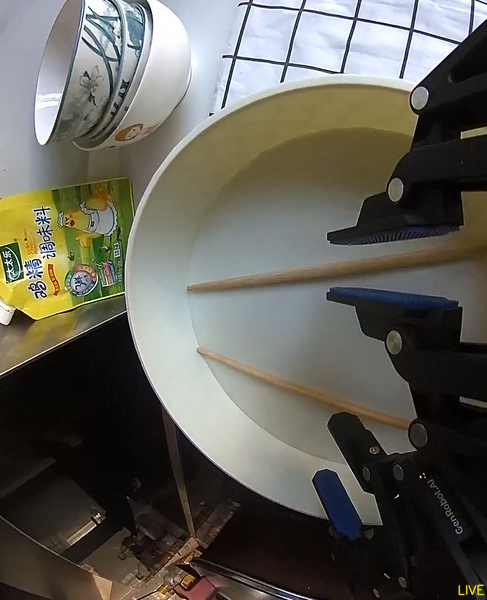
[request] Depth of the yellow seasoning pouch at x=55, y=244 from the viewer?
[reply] 0.25 m
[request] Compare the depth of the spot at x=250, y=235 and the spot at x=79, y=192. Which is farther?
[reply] the spot at x=79, y=192
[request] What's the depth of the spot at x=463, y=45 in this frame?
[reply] 0.03 m
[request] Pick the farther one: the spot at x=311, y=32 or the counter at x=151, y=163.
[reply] the counter at x=151, y=163
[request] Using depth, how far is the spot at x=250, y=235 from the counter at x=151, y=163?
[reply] 0.14 m
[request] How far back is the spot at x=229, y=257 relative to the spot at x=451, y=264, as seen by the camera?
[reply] 0.08 m
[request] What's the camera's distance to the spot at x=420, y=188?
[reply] 0.06 m
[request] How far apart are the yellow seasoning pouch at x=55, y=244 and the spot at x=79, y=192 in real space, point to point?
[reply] 0.06 m
